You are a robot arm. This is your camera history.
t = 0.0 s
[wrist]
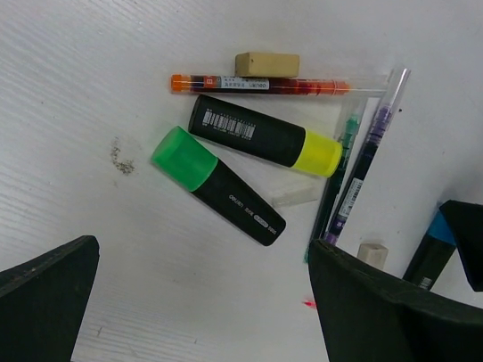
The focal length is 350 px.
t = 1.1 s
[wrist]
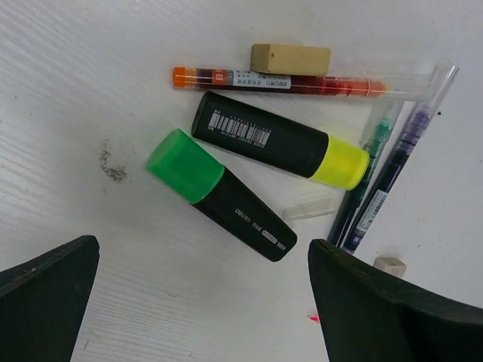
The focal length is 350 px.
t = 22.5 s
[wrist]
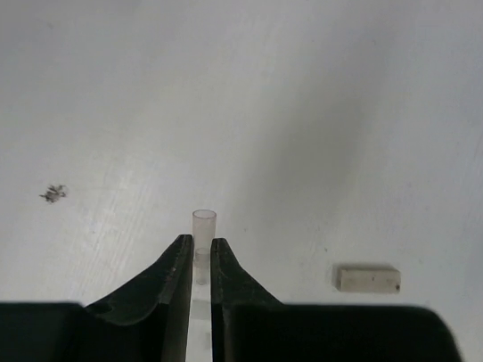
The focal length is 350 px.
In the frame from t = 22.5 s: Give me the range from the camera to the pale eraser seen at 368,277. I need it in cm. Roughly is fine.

31 centimetres

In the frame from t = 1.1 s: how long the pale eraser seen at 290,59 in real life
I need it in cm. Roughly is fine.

4 centimetres

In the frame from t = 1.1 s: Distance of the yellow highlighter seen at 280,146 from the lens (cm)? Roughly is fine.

18 centimetres

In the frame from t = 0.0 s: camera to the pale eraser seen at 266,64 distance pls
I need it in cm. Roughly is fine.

20 centimetres

